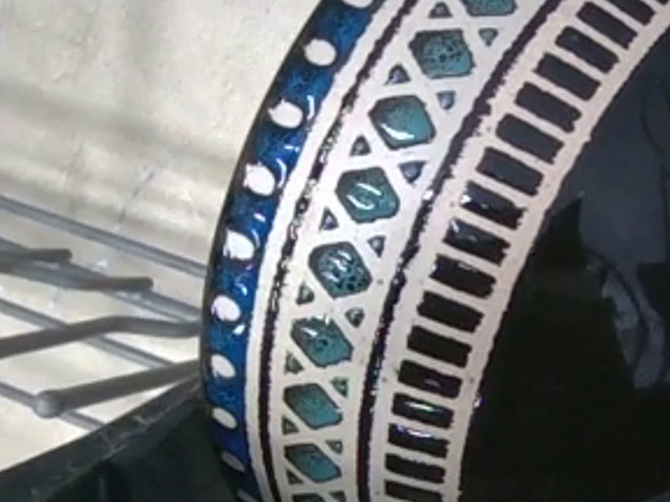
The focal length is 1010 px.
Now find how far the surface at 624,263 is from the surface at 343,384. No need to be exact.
0.03 m.
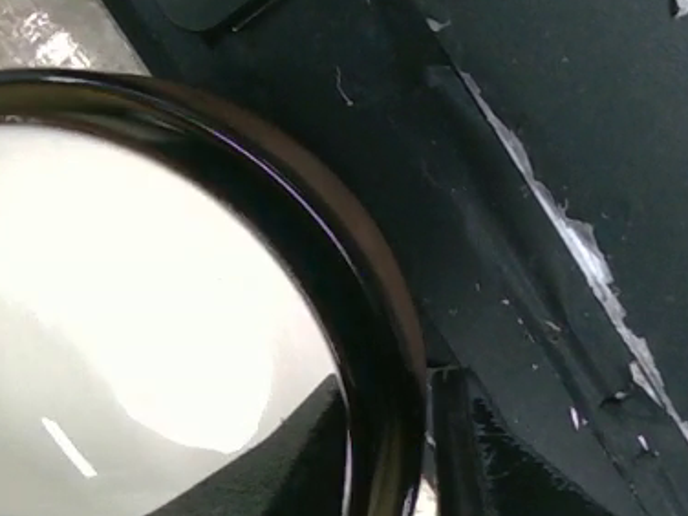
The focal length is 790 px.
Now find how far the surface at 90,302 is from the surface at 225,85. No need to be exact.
0.06 m.
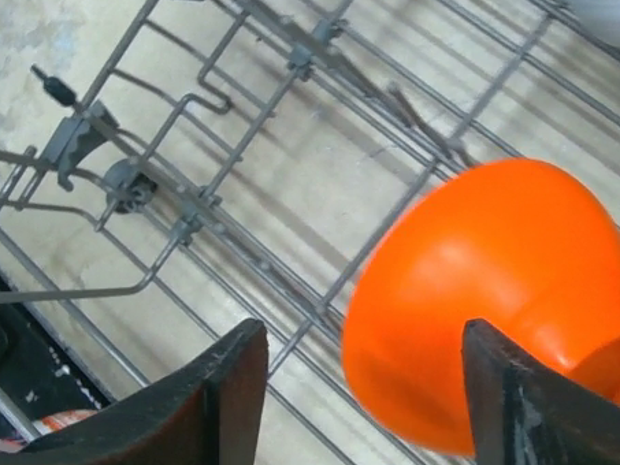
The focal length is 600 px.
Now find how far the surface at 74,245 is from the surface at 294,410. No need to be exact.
0.19 m.
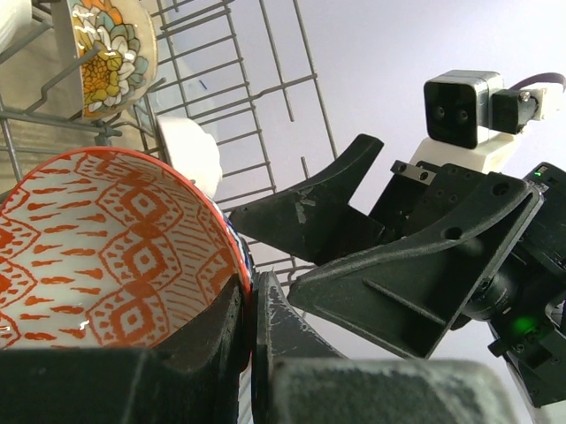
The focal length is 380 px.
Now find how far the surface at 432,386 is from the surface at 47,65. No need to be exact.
0.42 m.
